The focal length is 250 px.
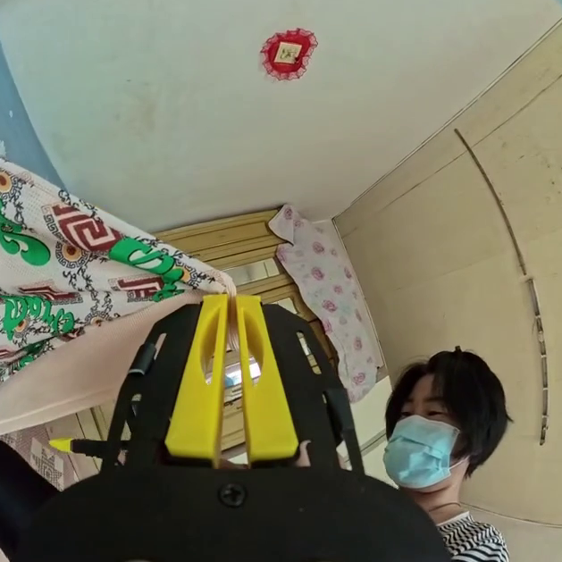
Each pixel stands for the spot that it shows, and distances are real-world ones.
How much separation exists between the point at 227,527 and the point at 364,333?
8.190ft

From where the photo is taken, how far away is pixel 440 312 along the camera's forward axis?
235.7 centimetres

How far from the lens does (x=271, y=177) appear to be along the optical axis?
1933mm

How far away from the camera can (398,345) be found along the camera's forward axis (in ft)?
9.37

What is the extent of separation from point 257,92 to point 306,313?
174.7cm

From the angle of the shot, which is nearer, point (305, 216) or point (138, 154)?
point (138, 154)

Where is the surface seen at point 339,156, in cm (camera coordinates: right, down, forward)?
(53.3, -105.5, 201.1)

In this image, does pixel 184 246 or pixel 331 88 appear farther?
pixel 184 246

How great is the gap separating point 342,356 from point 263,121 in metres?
1.90

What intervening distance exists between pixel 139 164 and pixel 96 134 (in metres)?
0.34

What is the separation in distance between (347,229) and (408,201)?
1.00 meters

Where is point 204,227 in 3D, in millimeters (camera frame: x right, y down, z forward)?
(-649, -473, 2068)

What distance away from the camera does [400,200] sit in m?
2.60

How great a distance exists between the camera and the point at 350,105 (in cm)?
141.1

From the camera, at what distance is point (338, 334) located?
2199 mm

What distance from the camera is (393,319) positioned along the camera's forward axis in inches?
113.91

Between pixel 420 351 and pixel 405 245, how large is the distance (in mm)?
1177

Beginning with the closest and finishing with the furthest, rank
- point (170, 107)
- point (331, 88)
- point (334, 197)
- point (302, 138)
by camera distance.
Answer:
point (170, 107)
point (331, 88)
point (302, 138)
point (334, 197)

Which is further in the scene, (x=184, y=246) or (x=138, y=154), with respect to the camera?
(x=184, y=246)

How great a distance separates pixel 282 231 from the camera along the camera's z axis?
2381mm

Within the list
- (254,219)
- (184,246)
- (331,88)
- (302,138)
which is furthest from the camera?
(254,219)

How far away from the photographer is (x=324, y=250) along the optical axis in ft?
8.50

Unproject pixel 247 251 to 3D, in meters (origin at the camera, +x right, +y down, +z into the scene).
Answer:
(-0.290, -0.260, 2.171)
